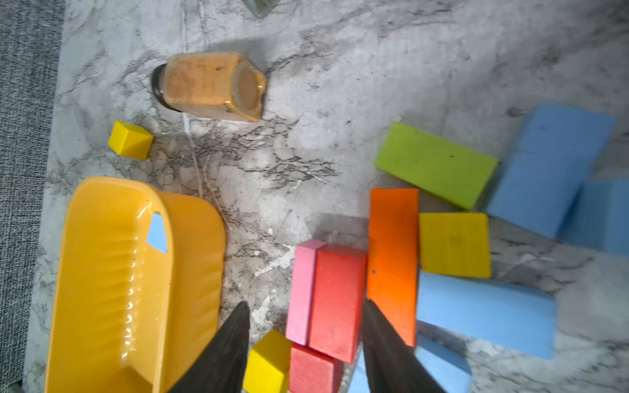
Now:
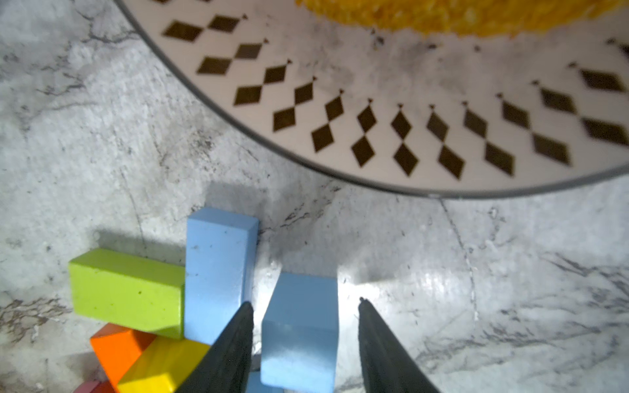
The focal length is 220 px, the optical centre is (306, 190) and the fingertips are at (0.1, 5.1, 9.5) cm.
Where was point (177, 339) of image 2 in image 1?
[468, 207]
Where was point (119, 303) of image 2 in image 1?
[423, 162]
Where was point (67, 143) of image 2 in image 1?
[412, 48]
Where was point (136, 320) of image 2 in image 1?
[430, 180]
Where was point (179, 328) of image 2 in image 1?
[475, 198]
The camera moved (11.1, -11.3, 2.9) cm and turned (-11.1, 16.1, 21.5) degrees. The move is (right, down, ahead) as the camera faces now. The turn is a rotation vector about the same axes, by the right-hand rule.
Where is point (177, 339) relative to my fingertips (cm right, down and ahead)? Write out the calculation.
Match in image 1: (468, 207)
Lens distortion: small
Corrected for the turn = (468, 207) rotated by (11.1, -16.1, -21.5) degrees = (379, 123)
Disparity in y = 123 - 339 = -216 px
Pixels from centre = 123 - 190 = -67 px
Depth = (focal length × move down - pixels from centre × move ahead) / disparity = (220 × (-11.3) - (-67) × 2.9) / (-216) = (-2486 - (-194.3)) / (-216) = -2291.7 / (-216) = 10.6 cm
Right of the camera ≈ -6.2 cm
Down from the camera ≈ 6.7 cm
Offset = (right, down, depth) - fingertips = (-6.2, 6.7, 10.6) - (0.1, 5.1, 9.5) = (-6.3, 1.6, 1.1) cm
Between the fingers? no
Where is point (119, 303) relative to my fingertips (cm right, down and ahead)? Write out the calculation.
Match in image 1: (423, 162)
Lens distortion: small
Corrected for the turn = (423, 162) rotated by (11.1, -16.1, -21.5) degrees = (333, 93)
Disparity in x = 333 - 119 = 214 px
Pixels from centre = 333 - 306 = 27 px
Depth = (focal length × move right - pixels from centre × move ahead) / disparity = (220 × 11.1 - 27 × 2.9) / 214 = (2442 - 78.3) / 214 = 2363.7 / 214 = 11.0 cm
Right of the camera ≈ -9.4 cm
Down from the camera ≈ 5.3 cm
Offset = (right, down, depth) - fingertips = (-9.4, 5.3, 11.0) - (0.1, 5.1, 9.5) = (-9.5, 0.2, 1.5) cm
Between the fingers? no
